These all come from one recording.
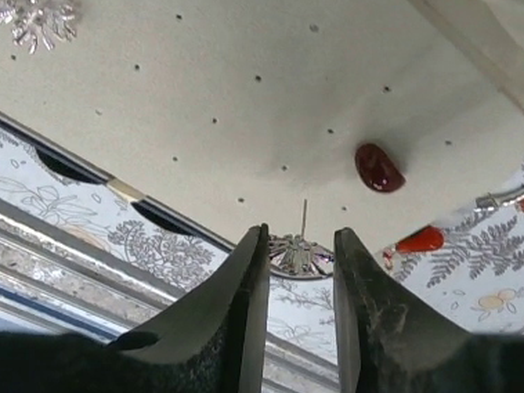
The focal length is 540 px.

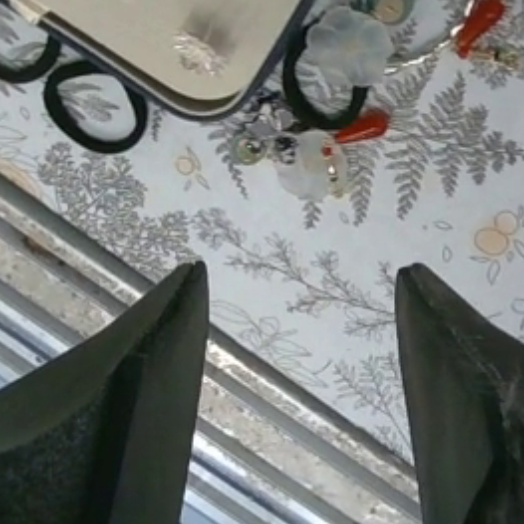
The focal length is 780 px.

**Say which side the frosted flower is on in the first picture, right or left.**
Left

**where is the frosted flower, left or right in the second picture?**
Right

